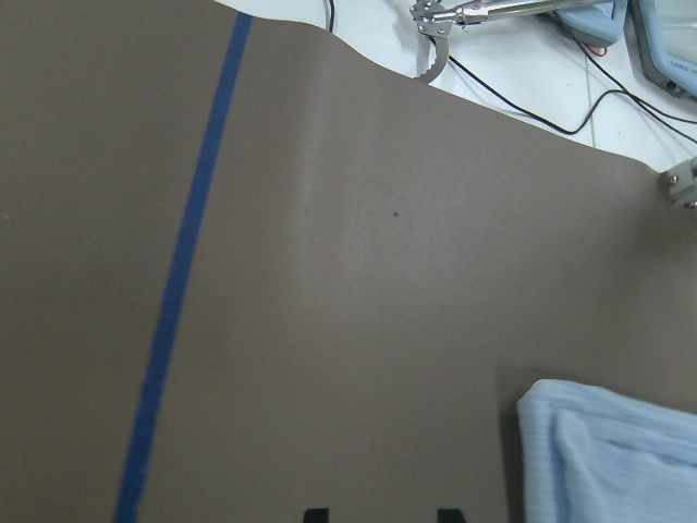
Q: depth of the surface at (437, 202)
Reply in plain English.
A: Roughly 0.341 meters from the viewpoint.
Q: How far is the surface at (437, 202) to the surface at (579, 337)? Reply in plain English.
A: That's roughly 0.133 meters.
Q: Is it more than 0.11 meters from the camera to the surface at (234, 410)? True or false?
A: true
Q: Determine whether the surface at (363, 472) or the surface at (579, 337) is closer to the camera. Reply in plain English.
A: The nearer one is the surface at (363, 472).
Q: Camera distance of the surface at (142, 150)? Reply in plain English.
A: 0.282 meters, roughly.
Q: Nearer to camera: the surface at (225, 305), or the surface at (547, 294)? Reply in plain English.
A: The nearer one is the surface at (225, 305).
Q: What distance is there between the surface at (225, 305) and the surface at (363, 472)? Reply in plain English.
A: About 0.112 meters, straight-line.
